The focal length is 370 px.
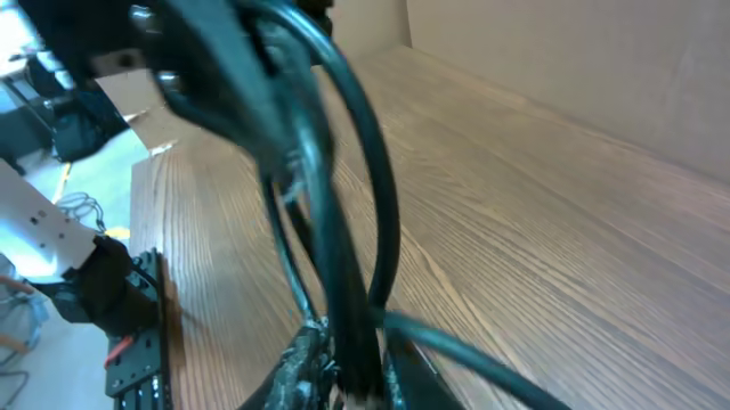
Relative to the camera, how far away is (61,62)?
123 millimetres

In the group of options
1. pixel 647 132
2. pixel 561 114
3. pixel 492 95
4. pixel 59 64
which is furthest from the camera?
pixel 492 95

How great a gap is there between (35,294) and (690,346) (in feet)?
9.223

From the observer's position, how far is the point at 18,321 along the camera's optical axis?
6.385ft

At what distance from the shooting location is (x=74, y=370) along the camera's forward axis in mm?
1617

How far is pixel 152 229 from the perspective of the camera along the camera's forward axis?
0.704 meters

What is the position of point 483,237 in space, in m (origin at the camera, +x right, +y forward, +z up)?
(0.169, 0.512, -0.048)

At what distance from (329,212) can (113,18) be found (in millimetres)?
109

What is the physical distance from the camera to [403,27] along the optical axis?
1078mm

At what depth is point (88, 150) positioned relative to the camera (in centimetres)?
340.2

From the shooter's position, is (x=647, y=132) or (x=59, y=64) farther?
(x=647, y=132)

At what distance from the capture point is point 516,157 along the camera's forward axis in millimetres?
617

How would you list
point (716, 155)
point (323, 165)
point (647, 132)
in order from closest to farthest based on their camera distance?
point (323, 165)
point (716, 155)
point (647, 132)

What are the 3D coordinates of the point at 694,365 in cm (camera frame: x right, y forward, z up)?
(31.5, 34.7, -15.3)

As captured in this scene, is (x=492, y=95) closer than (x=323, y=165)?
No

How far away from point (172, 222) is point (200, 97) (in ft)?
2.192

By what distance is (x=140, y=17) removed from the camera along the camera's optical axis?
110 millimetres

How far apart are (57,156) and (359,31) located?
3719mm

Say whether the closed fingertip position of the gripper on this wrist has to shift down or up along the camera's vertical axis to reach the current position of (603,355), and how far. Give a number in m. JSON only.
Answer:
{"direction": "down", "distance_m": 0.120}

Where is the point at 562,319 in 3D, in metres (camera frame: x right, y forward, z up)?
(0.222, 0.405, -0.129)

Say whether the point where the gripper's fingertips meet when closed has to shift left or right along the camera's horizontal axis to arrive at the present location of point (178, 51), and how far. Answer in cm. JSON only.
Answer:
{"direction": "left", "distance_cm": 5.6}

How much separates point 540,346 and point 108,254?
0.501 meters

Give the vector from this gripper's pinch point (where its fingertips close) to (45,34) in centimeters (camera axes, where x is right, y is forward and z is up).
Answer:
(-10.1, 2.3, 8.9)

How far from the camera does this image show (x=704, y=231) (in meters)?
0.444

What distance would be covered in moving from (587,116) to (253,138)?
2.257 feet

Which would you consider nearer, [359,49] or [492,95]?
[492,95]

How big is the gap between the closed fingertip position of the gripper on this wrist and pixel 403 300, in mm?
387
